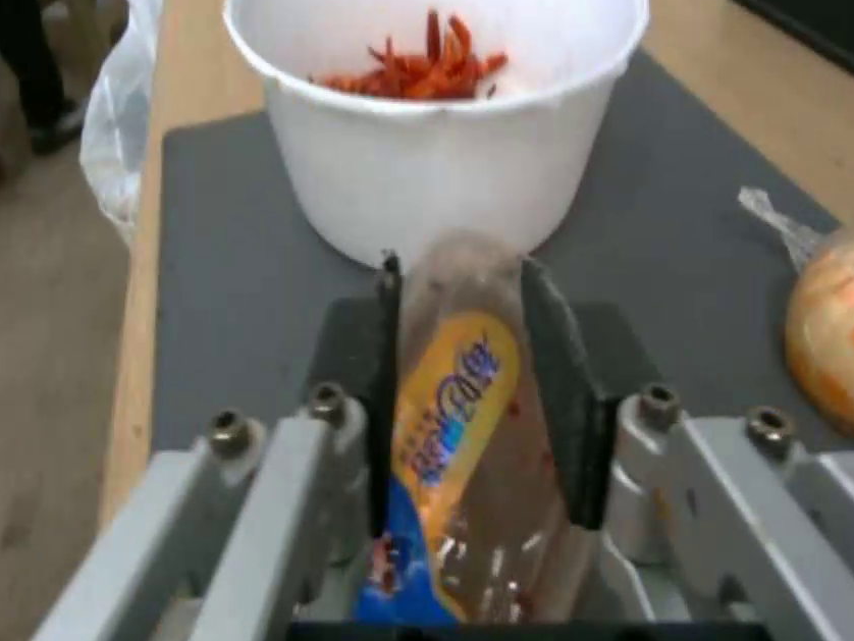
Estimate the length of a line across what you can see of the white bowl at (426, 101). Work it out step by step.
Physical size ≈ 17.2 cm
Edges: (265, 101), (608, 101)
Size in the image = 608 − 265 = 343 px
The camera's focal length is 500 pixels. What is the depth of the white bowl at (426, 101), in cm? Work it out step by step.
Distance = focal length × physical size / size in the image = 500 × 17.2 / 343 = 25.1 cm
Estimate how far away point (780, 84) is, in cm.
38.7
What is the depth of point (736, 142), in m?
0.343
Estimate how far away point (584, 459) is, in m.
0.095
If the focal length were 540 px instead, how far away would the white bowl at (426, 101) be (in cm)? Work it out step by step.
Distance = focal length × physical size / size in the image = 540 × 17.2 / 343 = 27.1 cm
